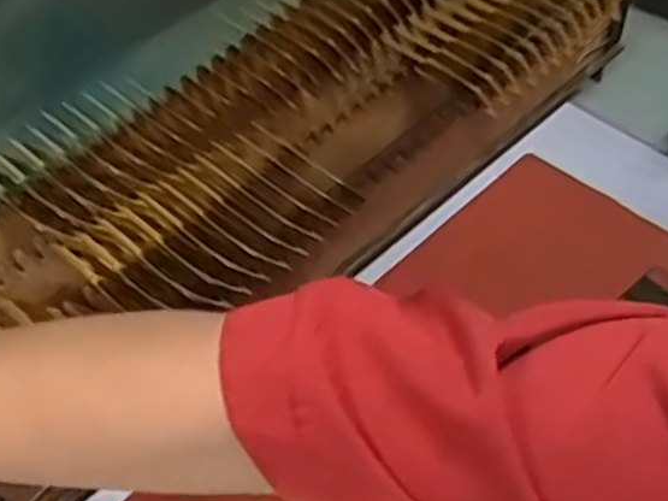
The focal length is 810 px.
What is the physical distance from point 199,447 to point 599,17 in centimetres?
46.8

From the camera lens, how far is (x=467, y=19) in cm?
57.7

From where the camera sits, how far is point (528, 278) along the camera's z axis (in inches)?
25.70

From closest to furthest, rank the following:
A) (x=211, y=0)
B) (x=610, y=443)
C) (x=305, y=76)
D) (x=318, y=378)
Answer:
(x=610, y=443), (x=318, y=378), (x=305, y=76), (x=211, y=0)

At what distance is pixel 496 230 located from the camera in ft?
2.110

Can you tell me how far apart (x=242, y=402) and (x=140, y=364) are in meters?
0.038

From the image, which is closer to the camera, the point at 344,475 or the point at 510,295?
the point at 344,475

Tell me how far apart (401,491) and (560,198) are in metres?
0.388

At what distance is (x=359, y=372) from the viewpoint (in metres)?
0.258

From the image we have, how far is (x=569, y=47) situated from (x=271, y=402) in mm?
422

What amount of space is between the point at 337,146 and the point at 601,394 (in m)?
0.426

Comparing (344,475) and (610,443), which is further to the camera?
(344,475)

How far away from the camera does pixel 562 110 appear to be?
0.623 metres

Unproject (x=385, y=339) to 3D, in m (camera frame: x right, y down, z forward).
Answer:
(0.017, 0.029, 0.264)

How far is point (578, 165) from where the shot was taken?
60.4 centimetres

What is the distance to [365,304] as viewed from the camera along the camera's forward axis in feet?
0.906

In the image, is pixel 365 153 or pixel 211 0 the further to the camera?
pixel 211 0

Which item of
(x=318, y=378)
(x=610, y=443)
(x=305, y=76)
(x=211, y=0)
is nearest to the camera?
(x=610, y=443)

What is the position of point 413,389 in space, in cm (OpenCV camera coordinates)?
(2.5, 4.3, 25.0)

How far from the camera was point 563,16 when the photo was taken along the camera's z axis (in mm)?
568

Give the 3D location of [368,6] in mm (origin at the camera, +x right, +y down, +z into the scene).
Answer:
(25, -171, 590)

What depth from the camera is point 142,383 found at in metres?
0.279
